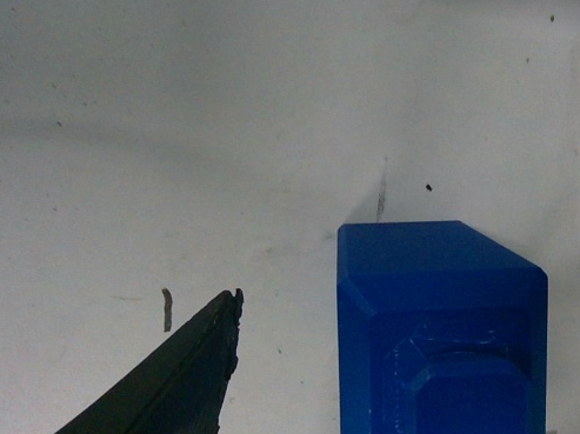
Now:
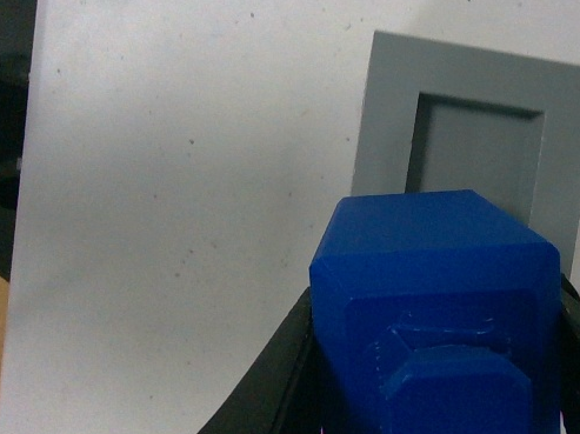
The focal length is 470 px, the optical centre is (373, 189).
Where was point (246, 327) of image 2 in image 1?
[152, 69]
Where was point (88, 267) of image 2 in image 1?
out of view
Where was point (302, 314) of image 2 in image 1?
on the gripper
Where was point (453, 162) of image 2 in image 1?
out of view
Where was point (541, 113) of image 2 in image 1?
out of view
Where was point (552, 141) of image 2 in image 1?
out of view
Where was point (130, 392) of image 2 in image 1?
out of view
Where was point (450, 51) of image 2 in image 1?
out of view
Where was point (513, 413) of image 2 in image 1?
on the gripper
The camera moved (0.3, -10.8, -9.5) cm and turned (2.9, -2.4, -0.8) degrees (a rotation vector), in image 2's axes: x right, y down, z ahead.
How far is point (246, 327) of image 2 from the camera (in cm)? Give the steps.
In image 1: (152, 69)
Lens distortion: small
Without the rotation = (152, 69) rotated by (-2.9, 2.4, 0.8) degrees = (179, 93)
Disparity in y = 93 - 327 = -234 px
Pixels from centre = 93 - 189 = -96 px
Depth = (focal length * move down - pixels from centre * move ahead) / disparity = (470 * (-10.8) - (-96) * (-9.5)) / (-234) = (-5076 - 912) / (-234) = -5988 / (-234) = 25.6 cm
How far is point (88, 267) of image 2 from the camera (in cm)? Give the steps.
In image 1: out of view, so can't triangulate
Depth by eye ~ 24.3 cm
